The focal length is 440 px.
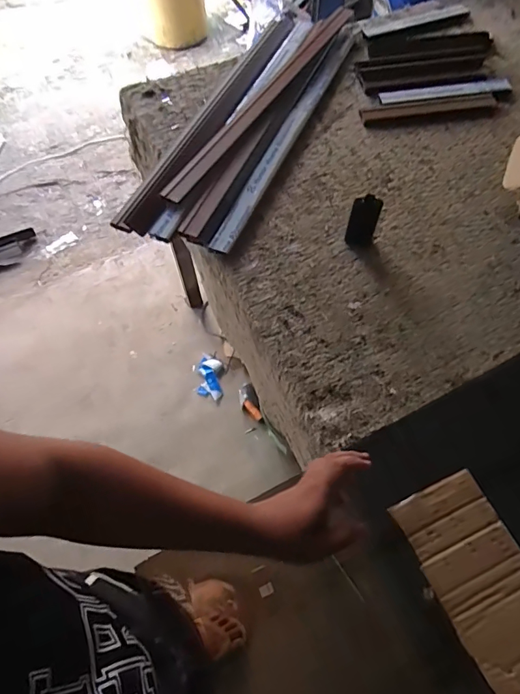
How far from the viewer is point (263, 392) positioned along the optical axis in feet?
2.784

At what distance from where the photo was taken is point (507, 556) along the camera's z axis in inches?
20.29

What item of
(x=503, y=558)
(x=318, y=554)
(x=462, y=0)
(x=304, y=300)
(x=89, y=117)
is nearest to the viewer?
(x=318, y=554)

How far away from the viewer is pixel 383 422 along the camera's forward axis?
1.977 ft

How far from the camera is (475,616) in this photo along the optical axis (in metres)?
0.489

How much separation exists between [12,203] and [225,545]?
7.370 feet

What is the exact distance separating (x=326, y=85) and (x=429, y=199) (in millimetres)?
361

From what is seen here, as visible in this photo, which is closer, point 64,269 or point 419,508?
point 419,508

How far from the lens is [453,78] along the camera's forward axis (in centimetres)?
92.9

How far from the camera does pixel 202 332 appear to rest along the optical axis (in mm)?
1641

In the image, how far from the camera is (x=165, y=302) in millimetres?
1695

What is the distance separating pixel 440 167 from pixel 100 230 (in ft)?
5.463

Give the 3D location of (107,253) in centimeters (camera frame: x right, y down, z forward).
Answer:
(-66.0, -40.4, 189.4)

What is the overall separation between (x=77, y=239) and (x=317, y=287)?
164.4cm

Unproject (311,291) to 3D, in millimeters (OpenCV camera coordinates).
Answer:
(84, -90, 710)

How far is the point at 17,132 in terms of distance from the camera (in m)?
2.411

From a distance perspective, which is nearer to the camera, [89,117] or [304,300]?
[304,300]

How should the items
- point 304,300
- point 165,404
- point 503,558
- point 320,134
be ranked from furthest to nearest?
point 165,404 > point 320,134 > point 304,300 > point 503,558

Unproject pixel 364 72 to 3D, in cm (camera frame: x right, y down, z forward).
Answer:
(22.5, -59.2, 94.5)

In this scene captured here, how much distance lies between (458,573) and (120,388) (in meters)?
1.204

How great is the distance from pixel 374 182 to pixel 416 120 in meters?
0.199

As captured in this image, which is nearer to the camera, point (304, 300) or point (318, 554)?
point (318, 554)

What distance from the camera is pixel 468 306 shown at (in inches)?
27.19
